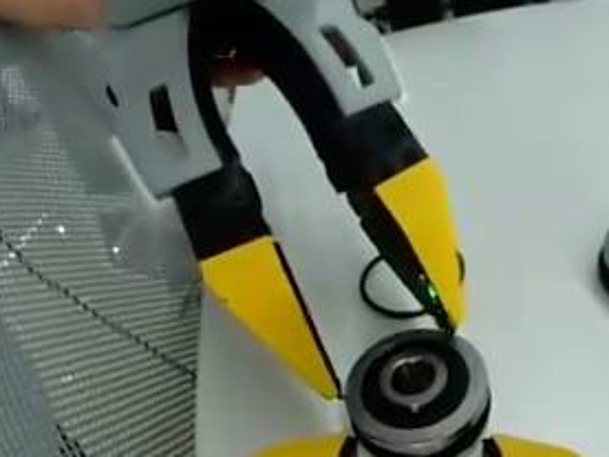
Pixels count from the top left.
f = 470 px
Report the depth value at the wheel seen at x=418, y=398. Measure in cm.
Depth: 12 cm.
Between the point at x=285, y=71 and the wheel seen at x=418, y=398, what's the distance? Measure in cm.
approx 11 cm
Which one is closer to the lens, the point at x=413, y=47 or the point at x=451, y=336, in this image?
It looks like the point at x=451, y=336 is nearer.
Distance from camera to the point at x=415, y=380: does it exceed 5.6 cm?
Yes
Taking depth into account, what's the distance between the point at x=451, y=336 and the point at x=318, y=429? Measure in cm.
Straight line: 5 cm.
